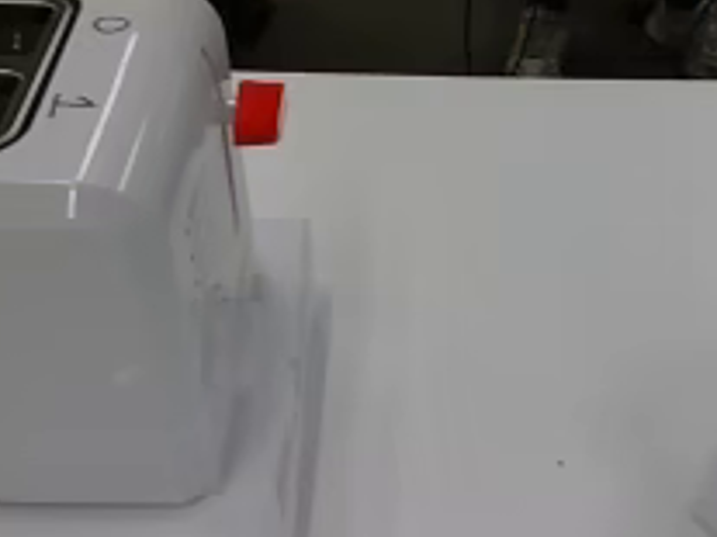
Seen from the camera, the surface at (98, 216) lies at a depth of 0.362 metres.
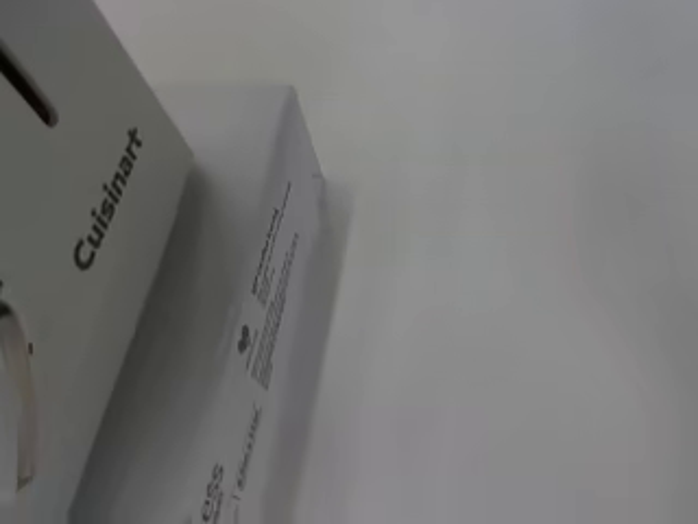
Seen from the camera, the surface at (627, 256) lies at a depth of 0.246 metres.
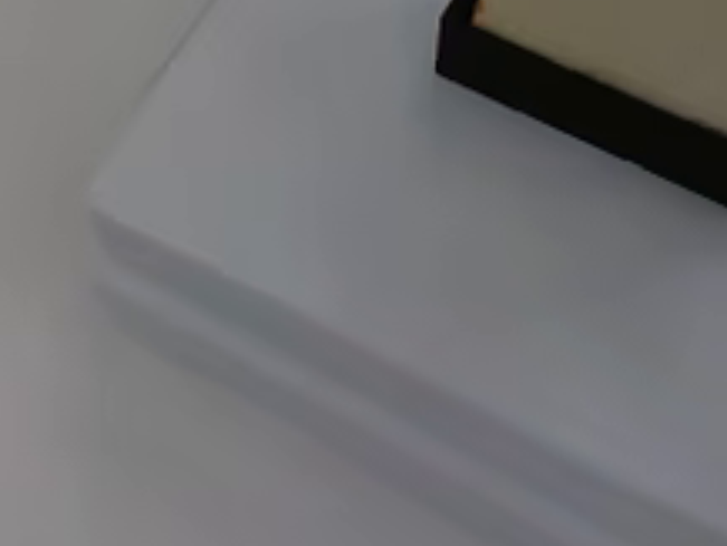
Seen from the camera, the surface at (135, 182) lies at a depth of 0.333 metres.
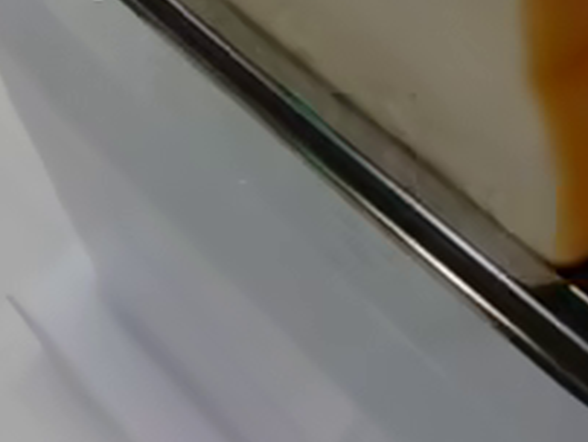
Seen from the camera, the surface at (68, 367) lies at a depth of 0.347 metres.
